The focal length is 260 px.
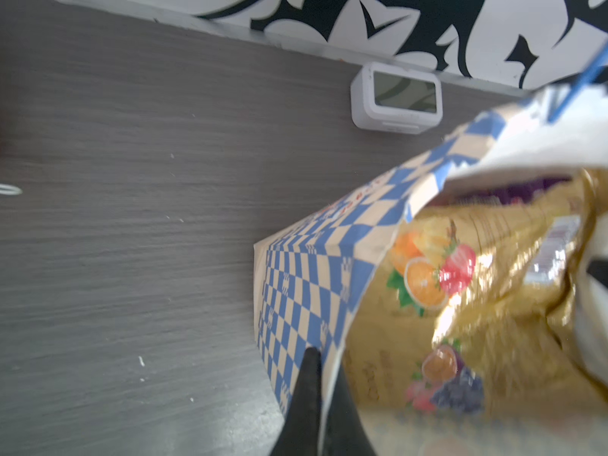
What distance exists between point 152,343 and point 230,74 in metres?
0.323

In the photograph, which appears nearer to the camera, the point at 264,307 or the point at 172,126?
the point at 264,307

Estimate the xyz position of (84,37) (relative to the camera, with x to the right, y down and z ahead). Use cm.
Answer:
(-25.1, -20.5, 29.9)

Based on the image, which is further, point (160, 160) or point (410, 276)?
point (160, 160)

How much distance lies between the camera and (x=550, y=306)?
0.690ft

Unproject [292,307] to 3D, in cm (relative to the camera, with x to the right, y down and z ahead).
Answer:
(-0.5, 3.4, 12.1)

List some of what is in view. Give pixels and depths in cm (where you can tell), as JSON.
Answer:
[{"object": "white digital clock", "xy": [394, 99], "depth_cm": 35.5}, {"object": "large gold snack packet", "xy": [498, 295]}, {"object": "purple packet", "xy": [517, 189]}]

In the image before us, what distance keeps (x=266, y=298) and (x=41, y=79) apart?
339mm

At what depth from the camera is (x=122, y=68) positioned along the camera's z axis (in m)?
0.306

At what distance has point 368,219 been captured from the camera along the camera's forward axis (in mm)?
79

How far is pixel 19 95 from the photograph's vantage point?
0.276m

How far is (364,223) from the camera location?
80 millimetres

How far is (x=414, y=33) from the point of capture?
39.4cm

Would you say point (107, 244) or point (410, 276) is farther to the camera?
point (107, 244)

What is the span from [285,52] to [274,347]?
0.380m

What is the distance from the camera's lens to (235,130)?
0.336 m

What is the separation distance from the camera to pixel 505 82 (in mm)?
517

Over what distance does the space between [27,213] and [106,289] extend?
10.2 centimetres
